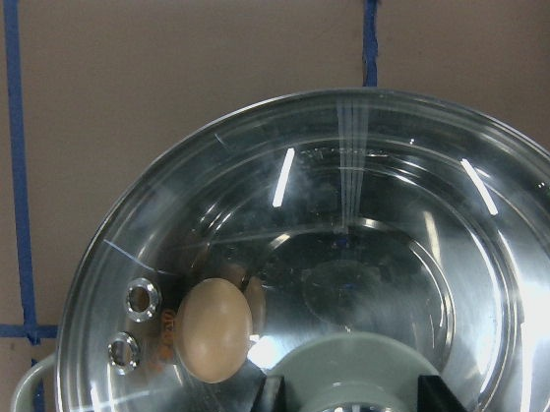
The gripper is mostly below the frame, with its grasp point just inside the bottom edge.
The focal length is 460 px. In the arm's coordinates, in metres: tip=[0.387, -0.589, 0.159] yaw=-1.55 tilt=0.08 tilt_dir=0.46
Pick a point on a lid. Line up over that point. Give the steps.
Lid: pixel (400, 216)
Spot straight below the gripper: (350, 400)
Error right in the image ≈ 0.036 m
Error up in the image ≈ 0.064 m
Image right, in the arm's axes = (cos(yaw), sin(yaw)) = (cos(-1.55), sin(-1.55)) = (0.021, -1.000)
Image up, in the arm's axes = (-sin(yaw), cos(yaw)) = (1.000, 0.021)
Move = error right × image right + error up × image up = 0.036 × (0.021, -1.000) + 0.064 × (1.000, 0.021) = (0.065, -0.035) m
Target = tip + move = (0.387, -0.589) + (0.065, -0.035) = (0.452, -0.624) m
Distance to move = √(0.065² + (-0.035)²) = 0.074 m
Lined up before moving (within 0.02 m)? 0.074 ≥ 0.02, so no
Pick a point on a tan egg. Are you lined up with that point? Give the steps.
Tan egg: pixel (213, 328)
Spot straight below the gripper: (350, 400)
Error right in the image ≈ -0.072 m
Error up in the image ≈ 0.004 m
Image right, in the arm's axes = (cos(yaw), sin(yaw)) = (cos(-1.55), sin(-1.55)) = (0.021, -1.000)
Image up, in the arm's axes = (-sin(yaw), cos(yaw)) = (1.000, 0.021)
Move = error right × image right + error up × image up = -0.072 × (0.021, -1.000) + 0.004 × (1.000, 0.021) = (0.002, 0.072) m
Target = tip + move = (0.387, -0.589) + (0.002, 0.072) = (0.389, -0.517) m
Distance to move = √(0.002² + 0.072²) = 0.072 m
Lined up (within 0.02 m)? 0.072 ≥ 0.02, so no
